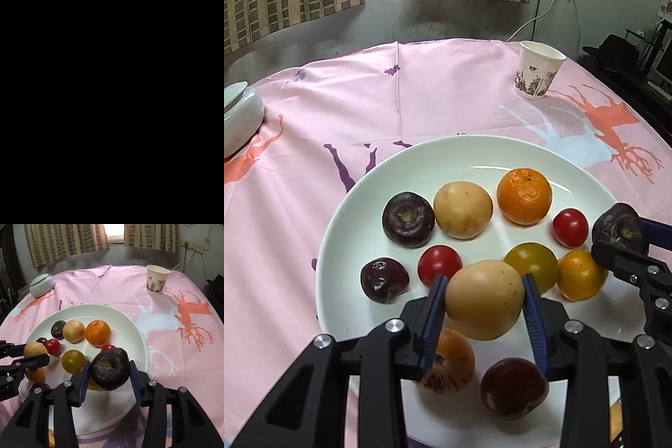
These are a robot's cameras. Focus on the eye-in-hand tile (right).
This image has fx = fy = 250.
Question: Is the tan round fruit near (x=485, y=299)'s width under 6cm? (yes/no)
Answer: Yes.

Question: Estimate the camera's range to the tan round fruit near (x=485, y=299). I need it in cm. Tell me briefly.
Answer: Roughly 9.5cm.

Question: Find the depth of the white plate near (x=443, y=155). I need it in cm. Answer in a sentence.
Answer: It's roughly 21.8cm from the lens.

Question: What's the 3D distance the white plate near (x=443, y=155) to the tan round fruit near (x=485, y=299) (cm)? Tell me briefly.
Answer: Close to 15.6cm.

